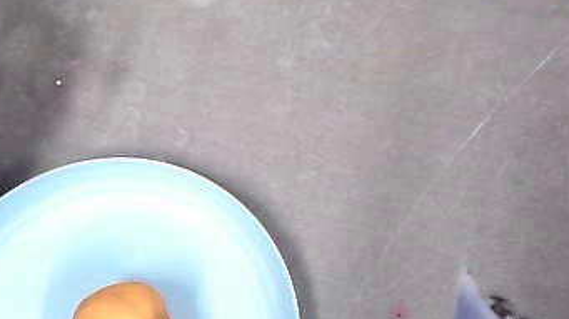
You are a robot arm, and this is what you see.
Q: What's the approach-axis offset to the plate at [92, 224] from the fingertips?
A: 27.7 centimeters
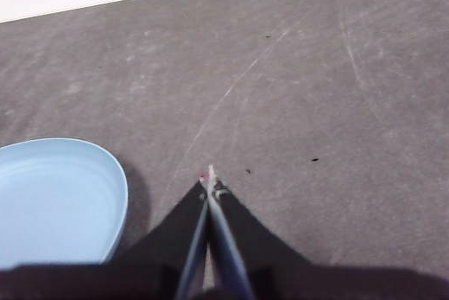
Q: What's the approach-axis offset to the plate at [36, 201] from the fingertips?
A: 15.3 centimeters
